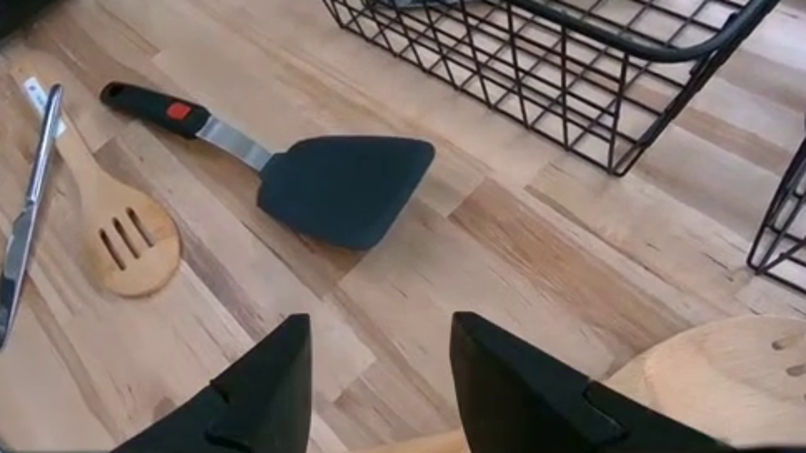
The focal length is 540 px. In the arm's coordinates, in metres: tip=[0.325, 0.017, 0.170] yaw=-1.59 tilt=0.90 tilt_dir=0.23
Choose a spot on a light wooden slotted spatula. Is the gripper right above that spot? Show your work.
Light wooden slotted spatula: pixel (728, 372)
Where the gripper would land: (475, 451)
Error right in the image ≈ 0.117 m
Error up in the image ≈ 0.030 m
Image right, in the arm's axes = (cos(yaw), sin(yaw)) = (cos(-1.59), sin(-1.59)) = (-0.019, -1.000)
Image up, in the arm's axes = (-sin(yaw), cos(yaw)) = (1.000, -0.019)
Move = error right * image right + error up * image up = 0.117 * (-0.019, -1.000) + 0.030 * (1.000, -0.019) = (0.028, -0.118) m
Goal = tip + move = (0.325, 0.017) + (0.028, -0.118) = (0.353, -0.101) m
Distance to move = sqrt(0.028^2 + (-0.118)^2) = 0.121 m
Lined up (within 0.02 m)? 0.121 >= 0.02, so no
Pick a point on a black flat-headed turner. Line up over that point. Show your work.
Black flat-headed turner: pixel (325, 177)
Where the gripper would land: (475, 451)
Error right in the image ≈ -0.070 m
Error up in the image ≈ 0.158 m
Image right, in the arm's axes = (cos(yaw), sin(yaw)) = (cos(-1.59), sin(-1.59)) = (-0.019, -1.000)
Image up, in the arm's axes = (-sin(yaw), cos(yaw)) = (1.000, -0.019)
Move = error right * image right + error up * image up = -0.070 * (-0.019, -1.000) + 0.158 * (1.000, -0.019) = (0.159, 0.067) m
Goal = tip + move = (0.325, 0.017) + (0.159, 0.067) = (0.484, 0.084) m
Distance to move = sqrt(0.159^2 + 0.067^2) = 0.173 m
Already lined up (within 0.02 m)? 0.173 >= 0.02, so no
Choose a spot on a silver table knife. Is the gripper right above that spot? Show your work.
Silver table knife: pixel (22, 224)
Where the gripper would land: (475, 451)
Error right in the image ≈ -0.305 m
Error up in the image ≈ 0.164 m
Image right, in the arm's axes = (cos(yaw), sin(yaw)) = (cos(-1.59), sin(-1.59)) = (-0.019, -1.000)
Image up, in the arm's axes = (-sin(yaw), cos(yaw)) = (1.000, -0.019)
Move = error right * image right + error up * image up = -0.305 * (-0.019, -1.000) + 0.164 * (1.000, -0.019) = (0.170, 0.302) m
Goal = tip + move = (0.325, 0.017) + (0.170, 0.302) = (0.495, 0.319) m
Distance to move = sqrt(0.170^2 + 0.302^2) = 0.347 m
Lined up (within 0.02 m)? 0.347 >= 0.02, so no
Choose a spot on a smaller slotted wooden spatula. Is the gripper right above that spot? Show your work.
Smaller slotted wooden spatula: pixel (125, 230)
Where the gripper would land: (475, 451)
Error right in the image ≈ -0.214 m
Error up in the image ≈ 0.145 m
Image right, in the arm's axes = (cos(yaw), sin(yaw)) = (cos(-1.59), sin(-1.59)) = (-0.019, -1.000)
Image up, in the arm's axes = (-sin(yaw), cos(yaw)) = (1.000, -0.019)
Move = error right * image right + error up * image up = -0.214 * (-0.019, -1.000) + 0.145 * (1.000, -0.019) = (0.149, 0.211) m
Goal = tip + move = (0.325, 0.017) + (0.149, 0.211) = (0.474, 0.228) m
Distance to move = sqrt(0.149^2 + 0.211^2) = 0.258 m
Lined up (within 0.02 m)? 0.258 >= 0.02, so no
